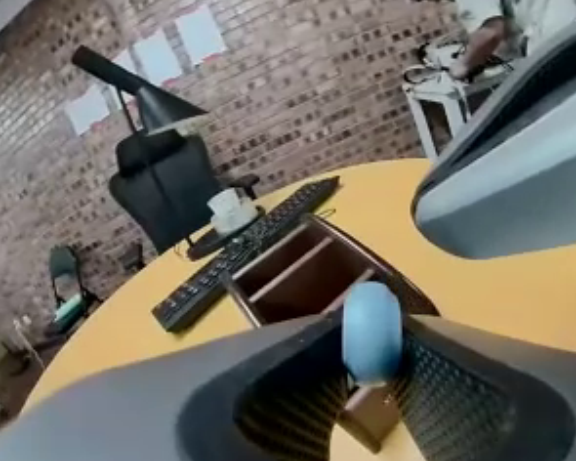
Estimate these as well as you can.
sensor-to-box at pixel 305,274 distance:
0.9 ft
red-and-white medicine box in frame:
false
